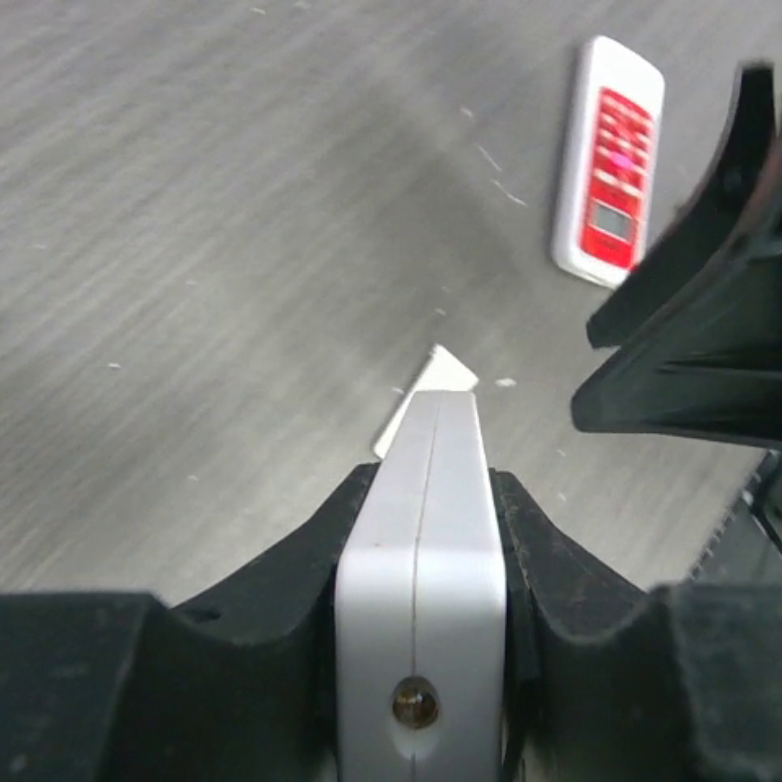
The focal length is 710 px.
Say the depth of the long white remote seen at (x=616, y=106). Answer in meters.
Close to 0.386 m.
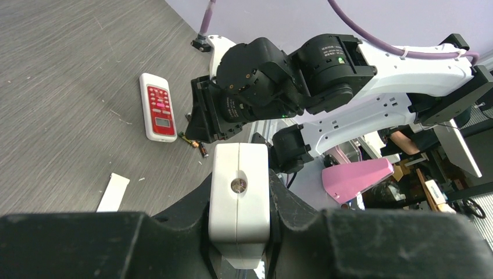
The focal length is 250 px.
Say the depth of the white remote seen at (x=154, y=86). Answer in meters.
Close to 0.462 m.
